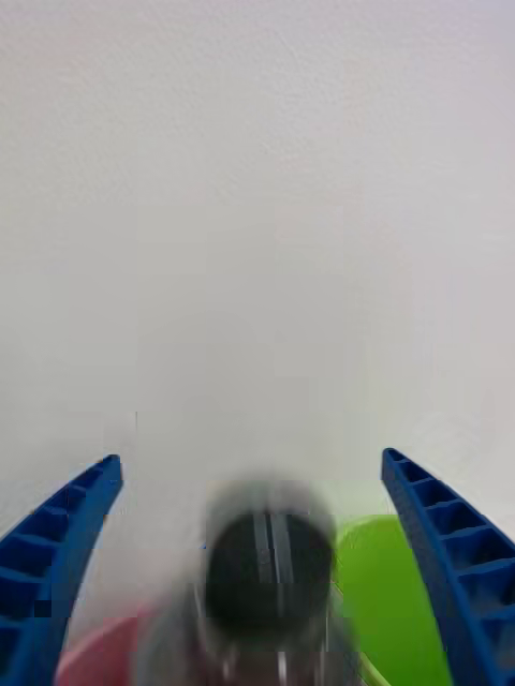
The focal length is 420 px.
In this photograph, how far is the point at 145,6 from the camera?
0.615 feet

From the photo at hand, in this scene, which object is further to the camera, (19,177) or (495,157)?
(495,157)

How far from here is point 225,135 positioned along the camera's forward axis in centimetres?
21.3

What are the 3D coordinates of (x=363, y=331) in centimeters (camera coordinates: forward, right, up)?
(27.7, 7.1, 0.9)

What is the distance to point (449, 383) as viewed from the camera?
0.338 meters

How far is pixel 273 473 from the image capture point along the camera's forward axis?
26.7 centimetres

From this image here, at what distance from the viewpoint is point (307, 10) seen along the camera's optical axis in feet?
0.698

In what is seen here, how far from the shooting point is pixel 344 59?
0.227 m

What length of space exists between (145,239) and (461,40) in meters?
0.233

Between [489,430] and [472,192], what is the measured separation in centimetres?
23.2

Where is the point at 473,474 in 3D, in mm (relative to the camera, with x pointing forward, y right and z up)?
(407, 212, -125)

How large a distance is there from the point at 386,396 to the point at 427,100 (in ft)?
0.632

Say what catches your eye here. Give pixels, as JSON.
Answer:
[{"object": "bottle", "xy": [267, 579]}]

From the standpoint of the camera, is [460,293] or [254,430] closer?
[254,430]

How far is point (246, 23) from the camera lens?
0.204 m

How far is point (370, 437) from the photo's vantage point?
0.305 metres

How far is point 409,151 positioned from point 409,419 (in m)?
0.190

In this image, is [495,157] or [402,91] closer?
[402,91]
